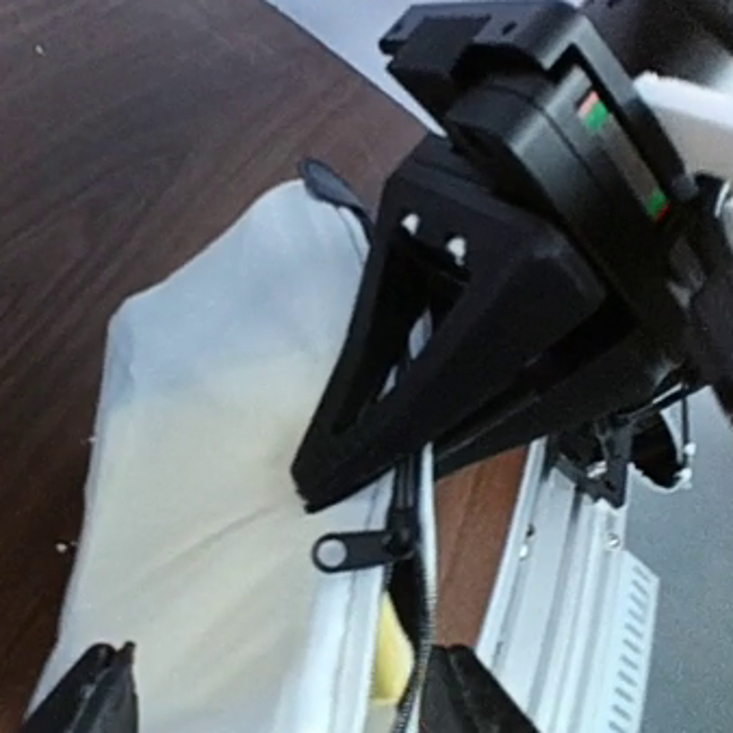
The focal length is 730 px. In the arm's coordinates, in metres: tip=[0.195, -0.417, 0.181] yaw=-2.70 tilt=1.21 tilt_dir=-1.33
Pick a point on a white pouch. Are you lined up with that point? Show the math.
White pouch: pixel (198, 573)
Spot straight below the gripper: (159, 727)
Offset right in the picture ≈ 0.006 m
Offset up in the picture ≈ 0.036 m
Picture right, in the arm's axes = (cos(yaw), sin(yaw)) = (cos(-2.70), sin(-2.70)) = (-0.904, -0.427)
Picture up, in the arm's axes = (-sin(yaw), cos(yaw)) = (0.427, -0.904)
Move = offset right × picture right + offset up × picture up = 0.006 × (-0.904, -0.427) + 0.036 × (0.427, -0.904) = (0.010, -0.035) m
Goal = tip + move = (0.195, -0.417) + (0.010, -0.035) = (0.205, -0.452) m
Distance to move = √(0.010² + (-0.035)²) = 0.036 m
Lined up (within 0.02 m)? 0.036 ≥ 0.02, so no
